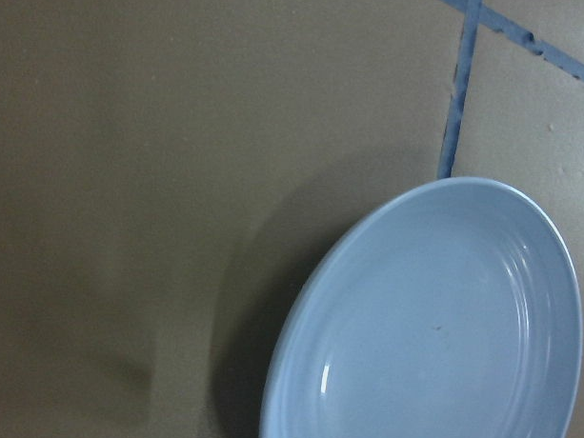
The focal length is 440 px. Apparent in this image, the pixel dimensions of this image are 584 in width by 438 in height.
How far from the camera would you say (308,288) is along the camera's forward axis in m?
0.162

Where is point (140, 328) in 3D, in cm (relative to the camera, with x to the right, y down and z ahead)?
(-5.5, 4.0, 16.1)

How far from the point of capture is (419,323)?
8.68 inches

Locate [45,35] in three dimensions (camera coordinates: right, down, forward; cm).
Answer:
(-7.8, -5.8, 14.1)

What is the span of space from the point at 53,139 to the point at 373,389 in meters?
0.170

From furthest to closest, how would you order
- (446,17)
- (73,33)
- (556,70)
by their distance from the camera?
(556,70) > (446,17) > (73,33)

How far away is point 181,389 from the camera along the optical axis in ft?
0.556

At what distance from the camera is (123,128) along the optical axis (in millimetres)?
154

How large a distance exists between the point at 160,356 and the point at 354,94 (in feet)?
0.444

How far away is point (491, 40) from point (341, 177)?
0.393 ft

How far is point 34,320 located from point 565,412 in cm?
27.8

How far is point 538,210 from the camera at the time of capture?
0.222 m

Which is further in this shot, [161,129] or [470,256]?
[470,256]

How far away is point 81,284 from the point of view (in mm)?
151

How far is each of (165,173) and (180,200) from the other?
1.1cm

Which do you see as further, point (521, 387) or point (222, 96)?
point (521, 387)

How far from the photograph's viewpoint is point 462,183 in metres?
0.195

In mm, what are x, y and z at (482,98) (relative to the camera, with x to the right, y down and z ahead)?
(101, -64, 235)

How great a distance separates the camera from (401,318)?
0.703ft

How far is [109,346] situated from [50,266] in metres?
0.035

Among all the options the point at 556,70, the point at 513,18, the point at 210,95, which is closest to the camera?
the point at 210,95

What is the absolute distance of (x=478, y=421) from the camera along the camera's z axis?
245mm

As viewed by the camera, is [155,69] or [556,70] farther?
[556,70]
